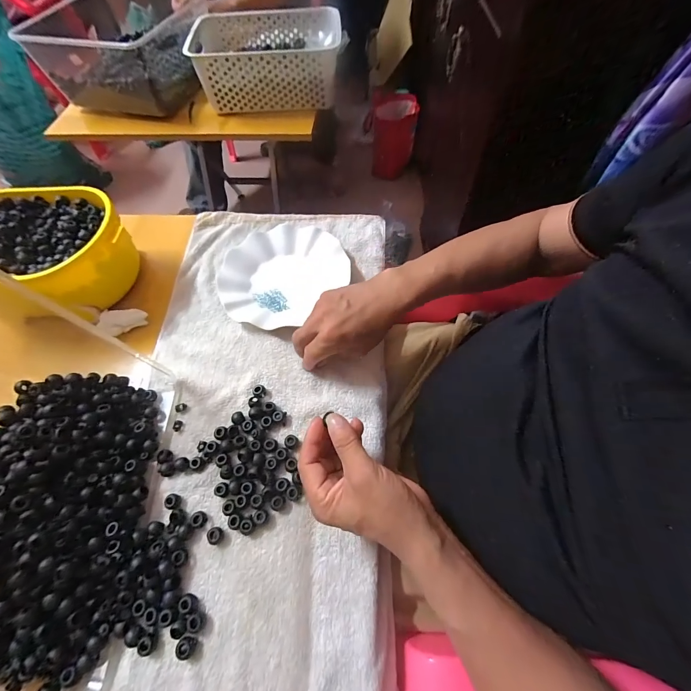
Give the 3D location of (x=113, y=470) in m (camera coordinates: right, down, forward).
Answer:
(-0.237, 0.128, 0.338)

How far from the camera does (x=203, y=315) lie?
1.532 ft

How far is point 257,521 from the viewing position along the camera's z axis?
12.93 inches

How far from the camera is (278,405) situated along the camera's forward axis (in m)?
0.40

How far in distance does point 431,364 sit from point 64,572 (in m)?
0.44

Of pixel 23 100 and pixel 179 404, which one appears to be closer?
pixel 179 404

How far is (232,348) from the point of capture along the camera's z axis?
0.44m

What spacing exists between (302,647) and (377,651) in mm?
65

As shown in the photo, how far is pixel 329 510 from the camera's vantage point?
0.28 m

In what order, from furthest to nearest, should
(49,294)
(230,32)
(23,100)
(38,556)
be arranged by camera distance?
(23,100) > (230,32) > (49,294) > (38,556)

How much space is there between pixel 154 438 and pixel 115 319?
182 millimetres

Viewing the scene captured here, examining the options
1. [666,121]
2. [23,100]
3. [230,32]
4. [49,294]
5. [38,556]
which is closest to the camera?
[38,556]

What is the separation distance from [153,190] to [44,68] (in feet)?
3.02

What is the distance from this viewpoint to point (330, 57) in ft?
2.16

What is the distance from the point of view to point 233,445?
0.37 meters

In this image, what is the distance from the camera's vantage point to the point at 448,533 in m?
0.27

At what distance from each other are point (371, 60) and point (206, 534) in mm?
1761

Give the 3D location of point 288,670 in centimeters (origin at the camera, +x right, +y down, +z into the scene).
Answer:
(-4.8, 27.8, 28.3)

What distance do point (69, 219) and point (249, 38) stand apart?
2.106ft

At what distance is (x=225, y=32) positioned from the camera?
74.1 cm

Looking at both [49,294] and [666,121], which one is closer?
[49,294]

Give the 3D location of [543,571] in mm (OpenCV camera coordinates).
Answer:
(177, 202, 297)
